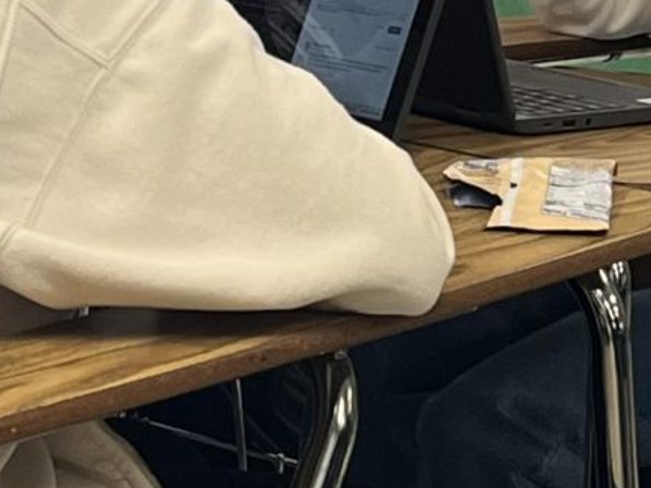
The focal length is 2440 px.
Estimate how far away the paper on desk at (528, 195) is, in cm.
172.1
